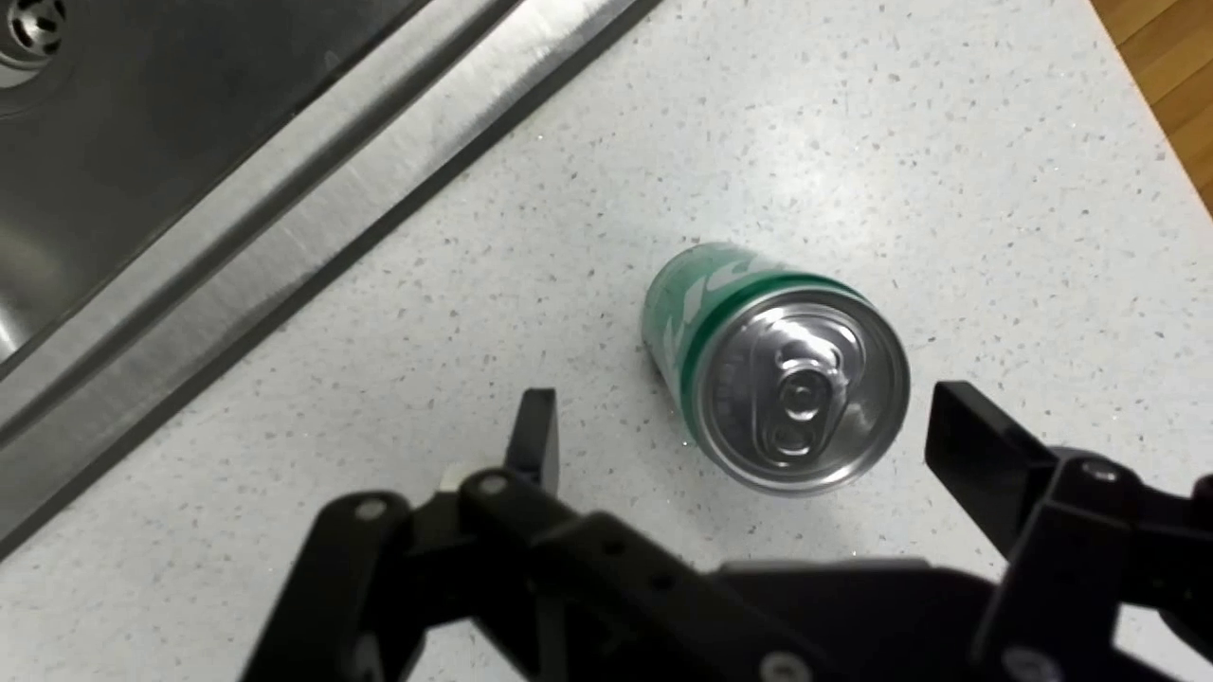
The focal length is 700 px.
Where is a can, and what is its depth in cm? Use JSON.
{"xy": [777, 351], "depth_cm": 17.8}
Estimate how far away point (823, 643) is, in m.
0.08
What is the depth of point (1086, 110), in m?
0.28
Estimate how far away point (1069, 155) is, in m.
0.29
